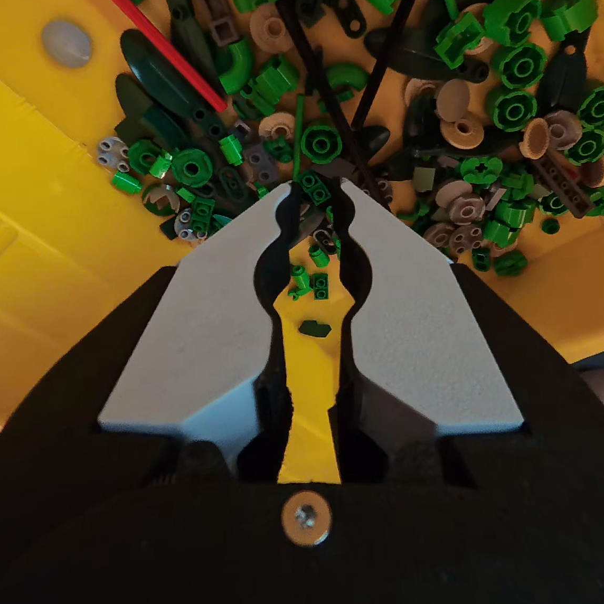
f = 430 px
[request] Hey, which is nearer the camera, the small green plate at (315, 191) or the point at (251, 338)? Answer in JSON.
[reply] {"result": "point at (251, 338)"}
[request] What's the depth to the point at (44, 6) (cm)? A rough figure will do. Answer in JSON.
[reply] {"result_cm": 13}
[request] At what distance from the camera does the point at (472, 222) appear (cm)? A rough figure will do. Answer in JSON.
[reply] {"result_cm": 18}
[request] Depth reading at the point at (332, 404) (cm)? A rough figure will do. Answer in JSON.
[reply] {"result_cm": 25}
